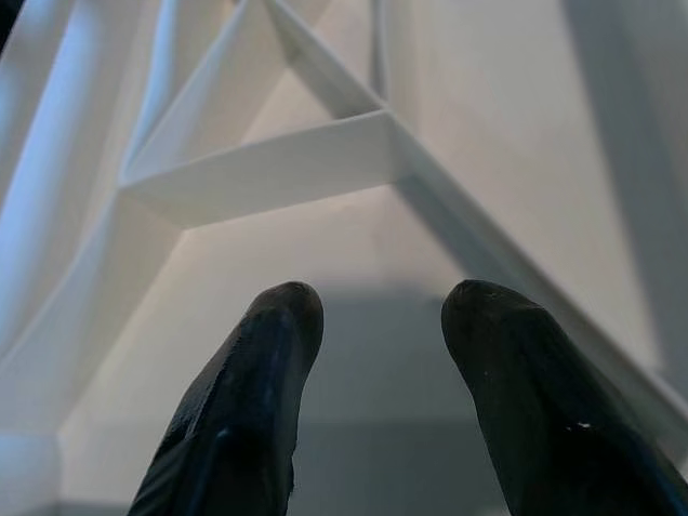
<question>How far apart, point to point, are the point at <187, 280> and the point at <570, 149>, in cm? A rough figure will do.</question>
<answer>13cm</answer>
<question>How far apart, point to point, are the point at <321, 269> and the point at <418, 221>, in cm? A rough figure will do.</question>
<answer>3cm</answer>
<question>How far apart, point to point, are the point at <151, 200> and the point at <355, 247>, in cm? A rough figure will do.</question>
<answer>8cm</answer>
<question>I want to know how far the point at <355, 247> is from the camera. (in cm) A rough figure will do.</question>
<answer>13cm</answer>
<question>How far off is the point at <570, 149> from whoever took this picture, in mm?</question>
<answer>116mm</answer>
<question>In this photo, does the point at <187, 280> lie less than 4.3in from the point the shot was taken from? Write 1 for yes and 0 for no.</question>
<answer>0</answer>
